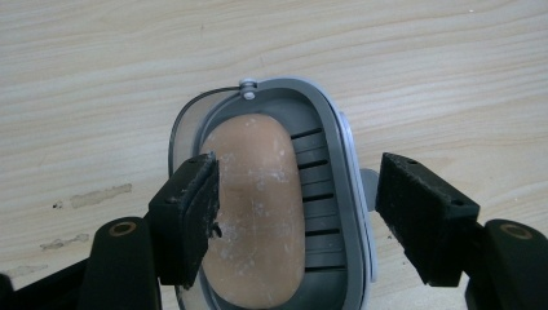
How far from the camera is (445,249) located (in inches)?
2.74

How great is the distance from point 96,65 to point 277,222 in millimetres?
174

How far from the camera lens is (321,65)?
202 mm

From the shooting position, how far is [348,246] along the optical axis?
123mm

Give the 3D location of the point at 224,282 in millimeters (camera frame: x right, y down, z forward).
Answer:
(-21, 55, 120)

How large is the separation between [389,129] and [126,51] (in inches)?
7.70

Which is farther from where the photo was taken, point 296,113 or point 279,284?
point 296,113

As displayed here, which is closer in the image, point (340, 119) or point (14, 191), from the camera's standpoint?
point (340, 119)

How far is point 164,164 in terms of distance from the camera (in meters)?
0.182

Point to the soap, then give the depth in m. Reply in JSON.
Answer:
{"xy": [259, 213], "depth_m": 0.118}

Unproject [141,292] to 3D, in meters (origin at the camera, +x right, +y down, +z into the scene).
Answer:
(-0.023, 0.025, 0.049)

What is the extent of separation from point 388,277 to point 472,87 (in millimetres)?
148

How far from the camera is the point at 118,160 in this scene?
7.17 inches

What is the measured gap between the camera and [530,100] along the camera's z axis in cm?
20.0

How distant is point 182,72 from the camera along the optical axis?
7.79 inches

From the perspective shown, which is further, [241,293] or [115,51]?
[115,51]

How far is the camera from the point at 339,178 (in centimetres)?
12.8

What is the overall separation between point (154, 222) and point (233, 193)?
0.046 metres
